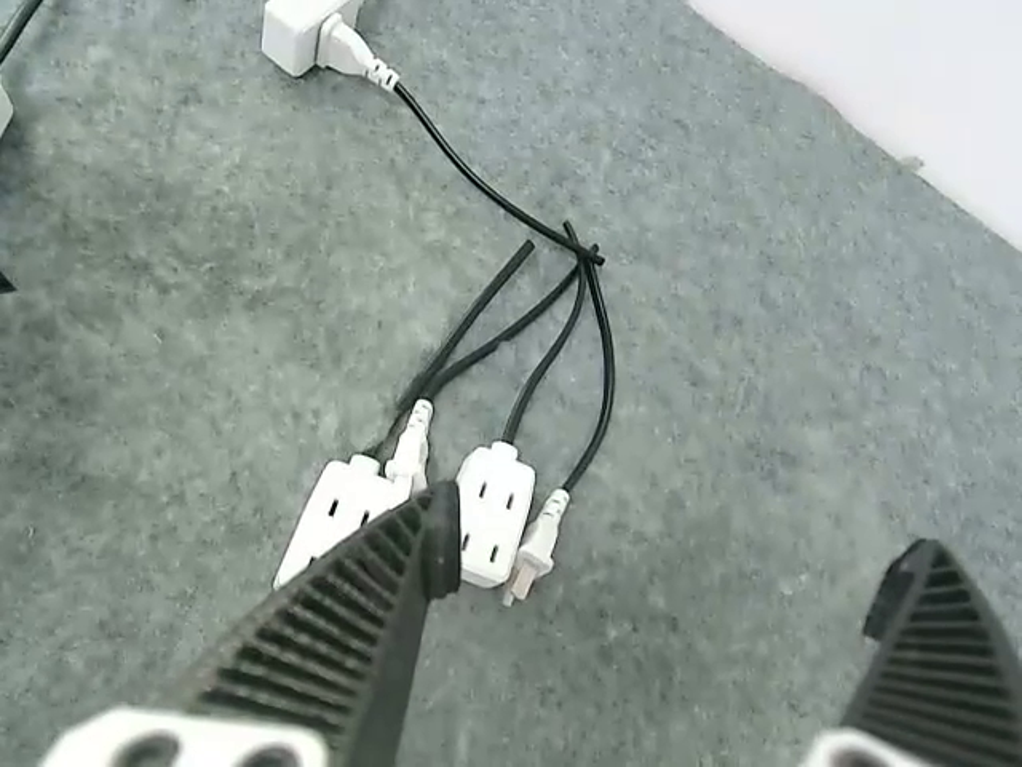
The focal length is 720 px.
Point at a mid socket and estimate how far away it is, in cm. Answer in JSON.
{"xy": [492, 508], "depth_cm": 27.7}
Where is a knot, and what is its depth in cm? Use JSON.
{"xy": [583, 254], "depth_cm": 35.0}
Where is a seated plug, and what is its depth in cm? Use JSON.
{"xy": [355, 42], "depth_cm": 32.5}
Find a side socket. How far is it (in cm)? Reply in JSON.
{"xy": [339, 508], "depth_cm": 25.7}
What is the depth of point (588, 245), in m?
0.360
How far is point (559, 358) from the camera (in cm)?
33.1
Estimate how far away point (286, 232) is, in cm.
30.4
